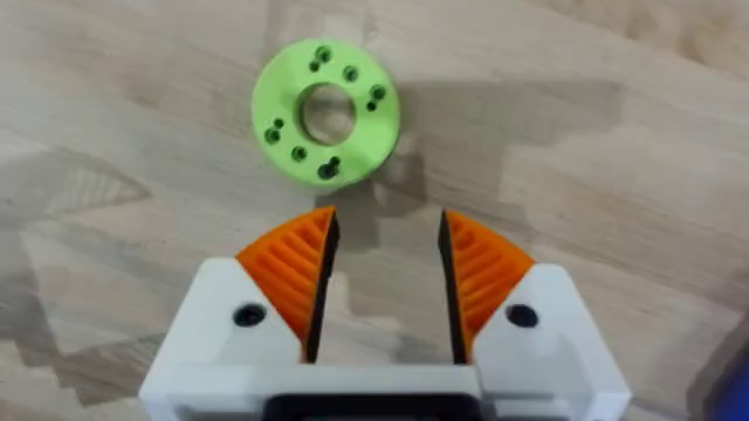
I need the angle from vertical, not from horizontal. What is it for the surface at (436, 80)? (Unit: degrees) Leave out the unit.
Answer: 90
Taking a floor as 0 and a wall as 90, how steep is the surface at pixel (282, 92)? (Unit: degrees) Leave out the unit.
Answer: 1
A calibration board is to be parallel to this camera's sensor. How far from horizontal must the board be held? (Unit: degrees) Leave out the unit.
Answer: 11
